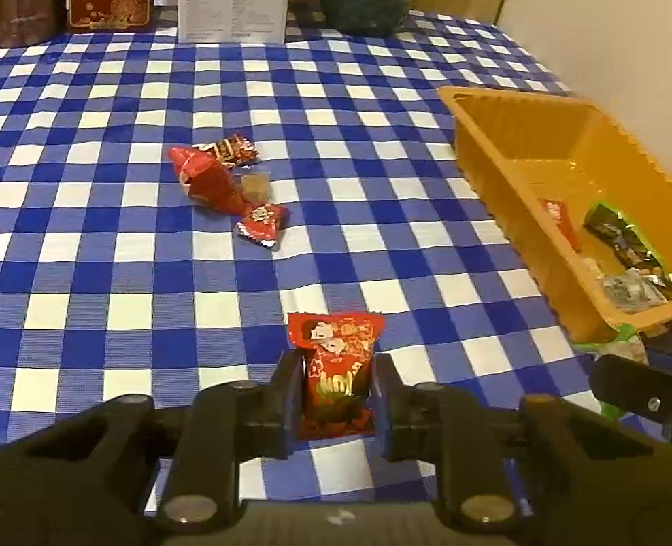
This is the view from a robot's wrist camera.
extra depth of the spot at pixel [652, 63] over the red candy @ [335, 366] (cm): 35.9
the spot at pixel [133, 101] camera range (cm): 45.2
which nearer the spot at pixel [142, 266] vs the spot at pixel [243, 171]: spot at pixel [142, 266]
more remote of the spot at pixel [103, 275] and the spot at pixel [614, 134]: spot at pixel [614, 134]
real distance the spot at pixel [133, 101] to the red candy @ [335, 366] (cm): 41.3
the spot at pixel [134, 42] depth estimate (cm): 53.9
